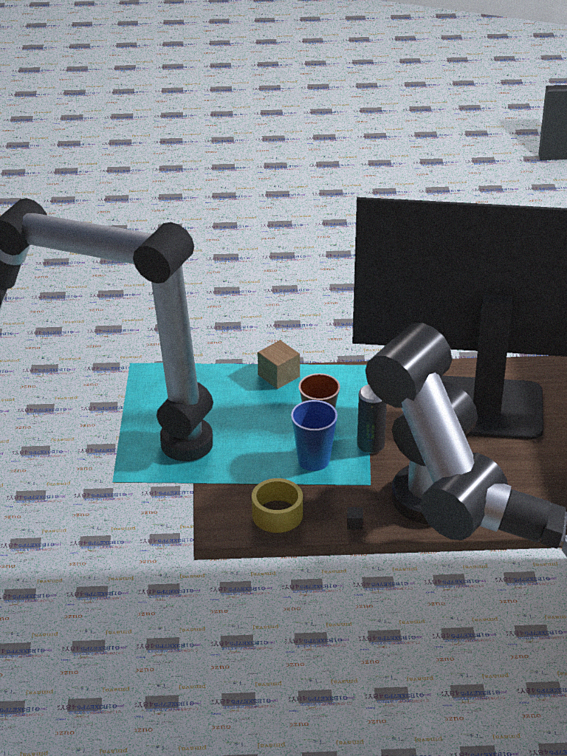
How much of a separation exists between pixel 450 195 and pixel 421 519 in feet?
6.997

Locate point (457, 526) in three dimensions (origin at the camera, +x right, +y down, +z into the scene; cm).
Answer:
(29.5, 25.3, 279.8)

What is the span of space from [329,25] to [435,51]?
404mm

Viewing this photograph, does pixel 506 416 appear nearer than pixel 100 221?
Yes

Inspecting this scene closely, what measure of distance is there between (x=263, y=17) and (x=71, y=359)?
1993 mm

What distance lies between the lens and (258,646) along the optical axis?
11.676 ft

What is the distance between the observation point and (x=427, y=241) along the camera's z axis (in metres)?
2.992

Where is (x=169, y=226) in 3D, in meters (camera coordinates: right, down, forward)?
(-0.199, -0.265, 2.876)

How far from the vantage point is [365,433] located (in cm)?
309.5

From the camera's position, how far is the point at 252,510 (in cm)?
297.9

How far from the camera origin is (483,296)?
3.048 meters

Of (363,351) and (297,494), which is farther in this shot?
(363,351)

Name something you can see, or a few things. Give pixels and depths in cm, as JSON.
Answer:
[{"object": "cube", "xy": [278, 364], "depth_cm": 324.2}, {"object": "monitor", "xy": [467, 292], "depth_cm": 305.5}]

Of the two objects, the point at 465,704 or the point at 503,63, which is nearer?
the point at 465,704

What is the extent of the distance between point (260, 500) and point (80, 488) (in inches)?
40.78

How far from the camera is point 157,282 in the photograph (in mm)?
2869

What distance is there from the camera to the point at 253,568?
12.269 ft

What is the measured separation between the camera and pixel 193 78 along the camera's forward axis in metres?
5.485
